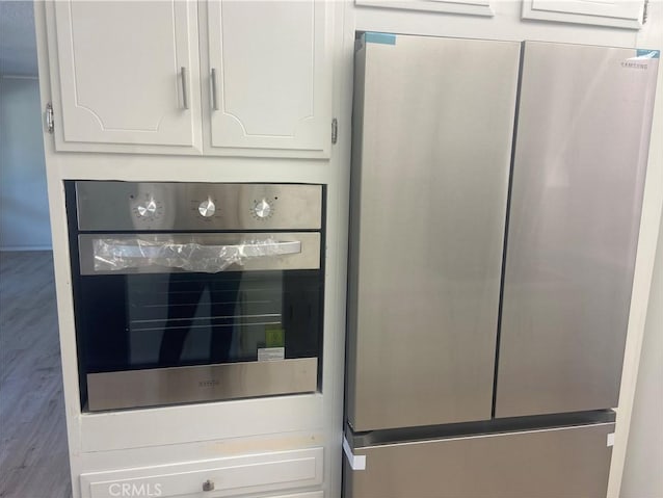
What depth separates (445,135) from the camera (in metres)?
1.25

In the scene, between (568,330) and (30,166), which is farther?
(30,166)

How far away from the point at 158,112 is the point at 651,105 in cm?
134

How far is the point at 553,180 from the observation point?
1324 millimetres

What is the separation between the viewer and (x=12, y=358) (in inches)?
127

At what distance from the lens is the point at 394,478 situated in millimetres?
1370

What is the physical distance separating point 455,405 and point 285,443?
1.71 feet

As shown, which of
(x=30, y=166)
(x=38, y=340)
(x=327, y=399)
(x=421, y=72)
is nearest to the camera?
(x=421, y=72)

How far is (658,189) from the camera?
1.50 meters

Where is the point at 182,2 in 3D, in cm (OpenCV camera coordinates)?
(-37, -61, 118)

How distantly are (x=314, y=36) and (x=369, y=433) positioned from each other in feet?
3.63

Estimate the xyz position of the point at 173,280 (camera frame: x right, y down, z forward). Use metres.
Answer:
(-0.43, 0.09, 1.31)

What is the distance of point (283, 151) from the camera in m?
1.30

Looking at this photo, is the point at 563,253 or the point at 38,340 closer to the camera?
the point at 563,253

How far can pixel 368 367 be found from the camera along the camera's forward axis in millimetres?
1314

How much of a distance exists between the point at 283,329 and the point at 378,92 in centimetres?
71

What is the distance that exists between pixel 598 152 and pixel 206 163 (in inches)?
42.6

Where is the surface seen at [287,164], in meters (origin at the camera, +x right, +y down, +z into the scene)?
(-0.12, -0.23, 1.32)

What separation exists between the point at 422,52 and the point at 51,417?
8.52ft

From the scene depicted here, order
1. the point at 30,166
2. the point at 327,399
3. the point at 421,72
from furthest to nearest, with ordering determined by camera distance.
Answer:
the point at 30,166 → the point at 327,399 → the point at 421,72

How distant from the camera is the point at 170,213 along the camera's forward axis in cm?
127

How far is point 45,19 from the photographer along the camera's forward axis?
1.14m

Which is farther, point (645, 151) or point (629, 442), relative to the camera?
point (629, 442)
